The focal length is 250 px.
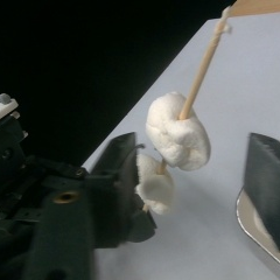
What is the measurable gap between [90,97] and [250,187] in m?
1.01

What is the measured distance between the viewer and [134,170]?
3.78 inches

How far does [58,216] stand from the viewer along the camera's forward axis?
65mm

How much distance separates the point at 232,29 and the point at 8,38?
785 millimetres

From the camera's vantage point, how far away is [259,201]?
84mm

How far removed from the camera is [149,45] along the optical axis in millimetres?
1061

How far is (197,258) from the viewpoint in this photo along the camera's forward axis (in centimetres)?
22.0

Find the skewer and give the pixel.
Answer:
[202,72]

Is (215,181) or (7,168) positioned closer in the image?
(7,168)

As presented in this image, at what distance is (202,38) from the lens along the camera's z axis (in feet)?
1.53

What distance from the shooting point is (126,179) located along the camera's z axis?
0.280ft

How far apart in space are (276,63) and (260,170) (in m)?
0.26

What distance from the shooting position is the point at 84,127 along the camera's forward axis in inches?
42.74

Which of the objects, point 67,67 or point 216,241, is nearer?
point 216,241

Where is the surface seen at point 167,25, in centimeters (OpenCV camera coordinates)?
(11.8, -48.8, 106.5)

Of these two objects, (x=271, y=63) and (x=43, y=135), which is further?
(x=43, y=135)

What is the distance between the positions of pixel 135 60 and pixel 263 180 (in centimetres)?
104.1

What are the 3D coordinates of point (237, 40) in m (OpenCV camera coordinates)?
(0.152, -0.156, 0.382)
